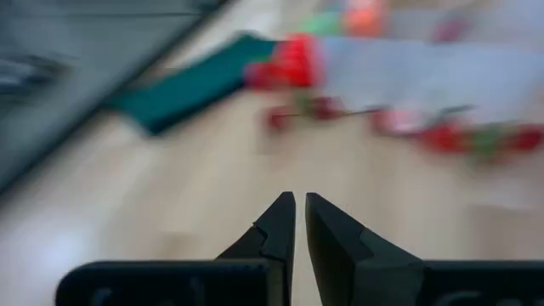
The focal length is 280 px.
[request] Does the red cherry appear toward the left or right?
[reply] right
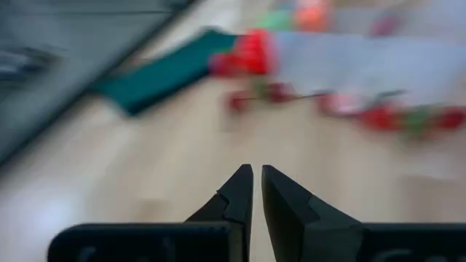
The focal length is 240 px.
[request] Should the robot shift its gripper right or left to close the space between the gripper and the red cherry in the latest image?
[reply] right
